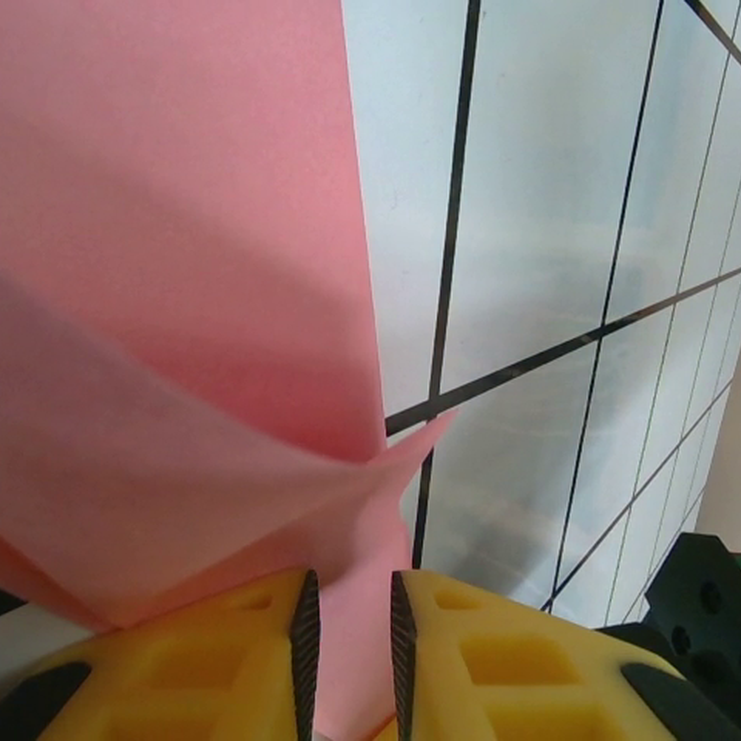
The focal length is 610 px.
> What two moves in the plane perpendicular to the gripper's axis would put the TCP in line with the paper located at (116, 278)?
That's 24mm left and 54mm up.
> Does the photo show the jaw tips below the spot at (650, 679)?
No.
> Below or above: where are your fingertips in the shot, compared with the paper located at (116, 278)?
In the shot, the fingertips are below the paper located at (116, 278).
